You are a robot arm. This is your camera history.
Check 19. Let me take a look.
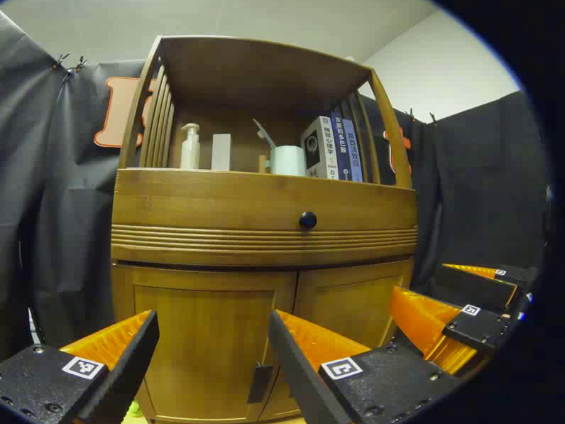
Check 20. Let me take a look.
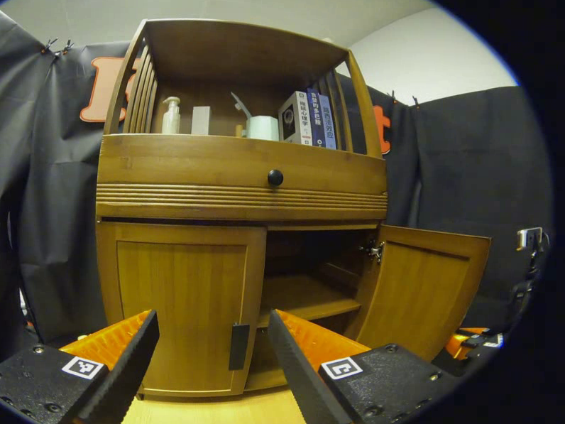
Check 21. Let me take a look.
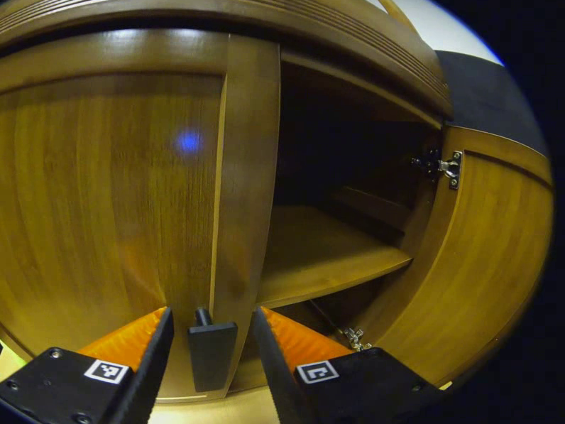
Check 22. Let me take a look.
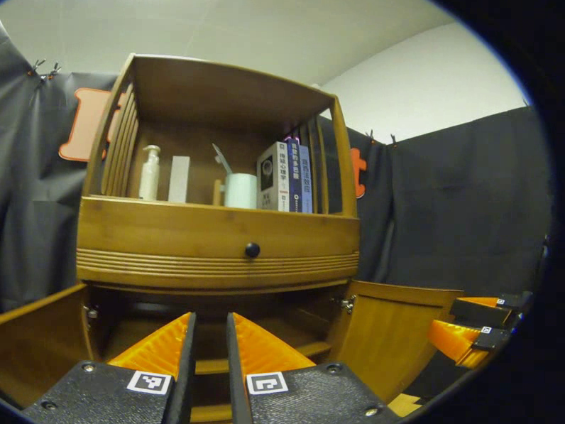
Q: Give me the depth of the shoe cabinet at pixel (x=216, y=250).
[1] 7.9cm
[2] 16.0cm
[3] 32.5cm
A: 3
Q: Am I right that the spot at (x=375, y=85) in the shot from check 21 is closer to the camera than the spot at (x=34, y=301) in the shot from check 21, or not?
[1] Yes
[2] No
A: 2
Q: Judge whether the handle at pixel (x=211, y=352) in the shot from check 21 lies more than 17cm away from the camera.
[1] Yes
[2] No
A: 2
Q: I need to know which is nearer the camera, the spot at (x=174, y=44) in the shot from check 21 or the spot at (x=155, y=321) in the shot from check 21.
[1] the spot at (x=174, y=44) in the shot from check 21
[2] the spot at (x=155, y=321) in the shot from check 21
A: 1
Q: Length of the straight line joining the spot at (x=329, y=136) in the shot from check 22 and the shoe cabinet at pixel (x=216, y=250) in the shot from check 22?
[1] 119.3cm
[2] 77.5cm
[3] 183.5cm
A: 2
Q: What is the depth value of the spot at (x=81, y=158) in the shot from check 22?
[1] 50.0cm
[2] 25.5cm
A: 1
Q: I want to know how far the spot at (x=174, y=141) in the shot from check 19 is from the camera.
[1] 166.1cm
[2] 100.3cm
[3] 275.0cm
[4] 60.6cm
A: 4
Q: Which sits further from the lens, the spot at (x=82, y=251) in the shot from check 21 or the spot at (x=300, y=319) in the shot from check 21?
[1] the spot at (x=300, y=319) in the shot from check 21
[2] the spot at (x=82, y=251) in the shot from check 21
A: 1
